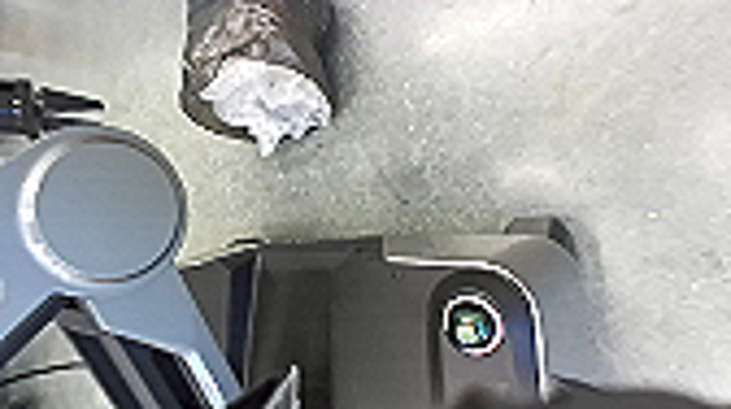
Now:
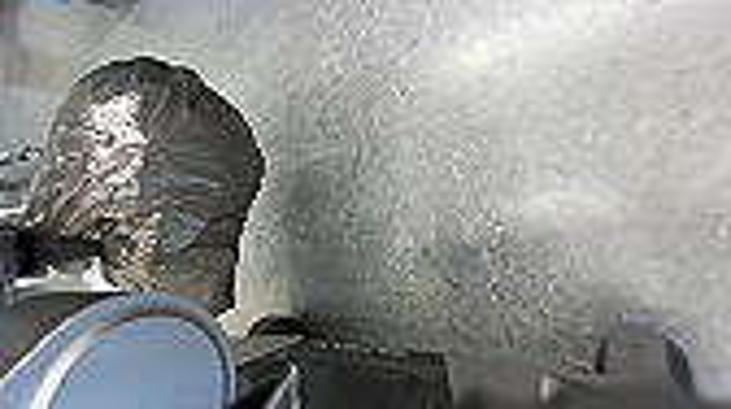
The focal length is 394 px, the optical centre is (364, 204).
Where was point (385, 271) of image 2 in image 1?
[346, 194]
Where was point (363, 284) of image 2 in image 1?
[327, 208]
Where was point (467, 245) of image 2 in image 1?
[414, 165]
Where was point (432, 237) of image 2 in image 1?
[386, 160]
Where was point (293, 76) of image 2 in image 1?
hidden
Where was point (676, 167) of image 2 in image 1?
[574, 87]
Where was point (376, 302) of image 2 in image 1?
[338, 222]
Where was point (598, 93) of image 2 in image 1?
[519, 29]
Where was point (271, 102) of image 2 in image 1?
hidden
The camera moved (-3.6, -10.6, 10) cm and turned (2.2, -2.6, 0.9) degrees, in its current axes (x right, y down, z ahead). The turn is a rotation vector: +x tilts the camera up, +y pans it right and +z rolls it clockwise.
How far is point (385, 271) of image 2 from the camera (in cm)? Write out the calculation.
Same point in image 1: (346, 194)
Lens distortion: small
Without the rotation = (346, 194) rotated by (-2.2, 2.6, -0.9) degrees = (364, 209)
Disparity in y = 209 − 271 = -62 px
Pixels from centre = 209 − 204 = 5 px
Depth = (focal length × move down − pixels from centre × move ahead) / disparity = (394 × (-10.6) − 5 × 10) / (-62) = (-4176.4 − 50) / (-62) = -4226.4 / (-62) = 68.2 cm
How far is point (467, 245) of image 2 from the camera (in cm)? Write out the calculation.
Same point in image 1: (414, 165)
Lens distortion: small
Without the rotation = (414, 165) rotated by (-2.2, 2.6, -0.9) degrees = (432, 179)
Disparity in y = 179 − 245 = -66 px
Pixels from centre = 179 − 204 = -25 px
Depth = (focal length × move down − pixels from centre × move ahead) / disparity = (394 × (-10.6) − (-25) × 10) / (-66) = (-4176.4 − (-250)) / (-66) = -3926.4 / (-66) = 59.5 cm
